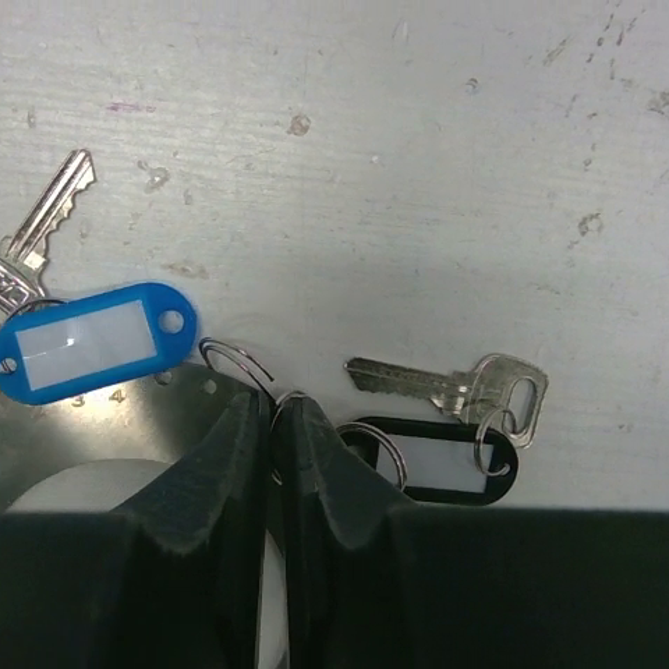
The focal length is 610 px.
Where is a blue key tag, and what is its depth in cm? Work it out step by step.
Location: (94, 339)
Endpoints: (81, 299), (105, 386)
Size in the image = √((105 - 81)² + (386 - 299)²) = 90 px
True size ≈ 2.2 cm
Distance = focal length · true size / size in the image = 610 · 2.2 / 90 = 14.9 cm
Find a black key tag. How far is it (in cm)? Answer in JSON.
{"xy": [439, 464], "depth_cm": 16.0}
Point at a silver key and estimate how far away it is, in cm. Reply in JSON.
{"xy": [18, 257], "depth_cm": 14.9}
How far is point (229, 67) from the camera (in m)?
0.145
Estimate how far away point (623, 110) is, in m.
0.149
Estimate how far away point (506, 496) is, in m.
0.163
